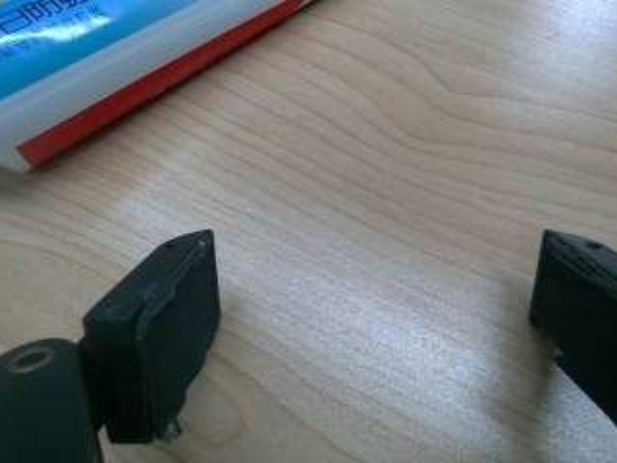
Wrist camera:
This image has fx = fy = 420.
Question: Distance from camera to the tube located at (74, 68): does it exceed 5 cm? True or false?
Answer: True.

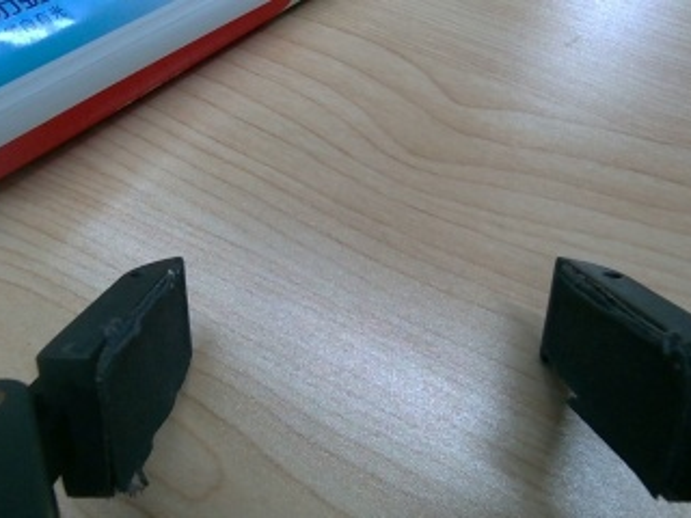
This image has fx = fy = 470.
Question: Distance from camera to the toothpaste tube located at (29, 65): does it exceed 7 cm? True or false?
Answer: True.

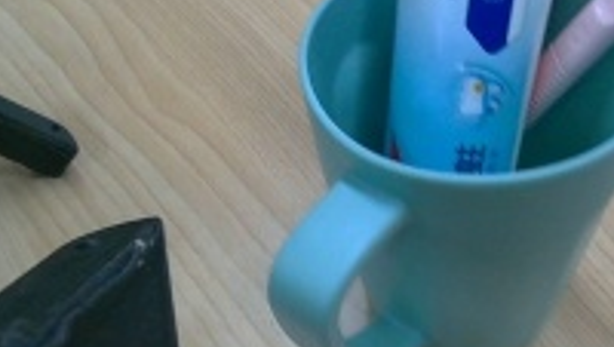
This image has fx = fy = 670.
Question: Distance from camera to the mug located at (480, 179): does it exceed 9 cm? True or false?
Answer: True.

